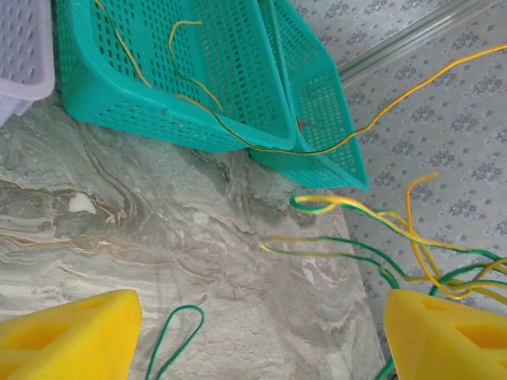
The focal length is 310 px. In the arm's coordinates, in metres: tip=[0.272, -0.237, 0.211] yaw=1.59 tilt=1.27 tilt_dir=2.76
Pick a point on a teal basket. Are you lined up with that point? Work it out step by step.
Teal basket: at (224, 51)
Going straight down, the gripper lands at: (16, 360)
Error right in the picture ~ 0.082 m
Error up in the picture ~ 0.396 m
Picture right, in the arm's axes = (cos(yaw), sin(yaw)) = (cos(1.59), sin(1.59)) = (-0.019, 1.000)
Picture up, in the arm's axes = (-sin(yaw), cos(yaw)) = (-1.000, -0.019)
Move = error right * picture right + error up * picture up = 0.082 * (-0.019, 1.000) + 0.396 * (-1.000, -0.019) = (-0.398, 0.074) m
New position = tip + move = (0.272, -0.237) + (-0.398, 0.074) = (-0.126, -0.163) m
Distance to move = sqrt((-0.398)**2 + 0.074**2) = 0.405 m
Lined up (within 0.02 m)? 0.405 >= 0.02, so no
